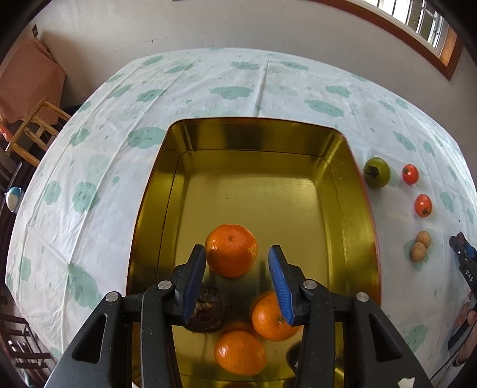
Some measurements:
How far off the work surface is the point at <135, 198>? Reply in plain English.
Its height is 0.0 cm.
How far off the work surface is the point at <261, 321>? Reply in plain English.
Its height is 2.7 cm.
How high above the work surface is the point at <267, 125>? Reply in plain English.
It's 4.2 cm up.
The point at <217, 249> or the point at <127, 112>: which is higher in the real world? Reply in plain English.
It's the point at <217, 249>.
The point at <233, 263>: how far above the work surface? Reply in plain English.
Its height is 2.8 cm.
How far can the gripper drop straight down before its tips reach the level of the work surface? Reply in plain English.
I'd estimate 2.6 cm.
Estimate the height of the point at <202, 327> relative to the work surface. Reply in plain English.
It's 2.4 cm up.
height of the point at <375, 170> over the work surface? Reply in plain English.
It's 2.6 cm up.
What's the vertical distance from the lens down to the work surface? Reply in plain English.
It's 15.9 cm up.
